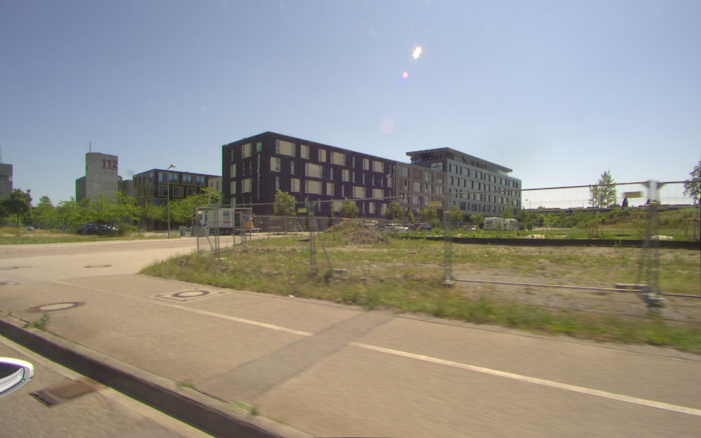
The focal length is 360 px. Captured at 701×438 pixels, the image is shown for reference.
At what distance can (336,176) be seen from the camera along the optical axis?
233 feet

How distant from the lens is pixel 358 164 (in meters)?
75.9

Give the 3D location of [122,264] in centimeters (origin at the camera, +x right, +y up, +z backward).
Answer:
(-758, -125, -1190)

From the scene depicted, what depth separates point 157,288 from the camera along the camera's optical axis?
7647 millimetres

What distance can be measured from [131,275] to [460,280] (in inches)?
333

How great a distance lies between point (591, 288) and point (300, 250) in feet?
39.5

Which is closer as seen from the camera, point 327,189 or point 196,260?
point 196,260

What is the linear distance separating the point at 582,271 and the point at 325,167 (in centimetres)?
5962

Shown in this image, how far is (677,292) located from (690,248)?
798 inches

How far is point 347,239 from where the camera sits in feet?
82.7

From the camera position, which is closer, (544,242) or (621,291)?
(621,291)

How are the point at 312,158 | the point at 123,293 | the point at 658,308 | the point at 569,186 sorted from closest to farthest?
the point at 658,308 → the point at 569,186 → the point at 123,293 → the point at 312,158

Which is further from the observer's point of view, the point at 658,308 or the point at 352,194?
the point at 352,194

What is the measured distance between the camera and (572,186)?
6.63 meters

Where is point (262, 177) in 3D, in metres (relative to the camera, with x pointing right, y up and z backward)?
(-14.99, 7.81, -60.75)

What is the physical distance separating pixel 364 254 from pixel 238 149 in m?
55.6

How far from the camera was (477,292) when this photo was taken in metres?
7.21

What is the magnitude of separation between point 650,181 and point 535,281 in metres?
3.37

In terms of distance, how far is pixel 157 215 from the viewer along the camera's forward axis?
77.3 m

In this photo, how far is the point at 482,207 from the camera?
7.56 m

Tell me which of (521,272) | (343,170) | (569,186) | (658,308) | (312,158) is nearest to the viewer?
(658,308)

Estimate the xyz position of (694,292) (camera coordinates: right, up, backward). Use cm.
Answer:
(671, -126, -701)

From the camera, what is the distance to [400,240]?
29150 millimetres
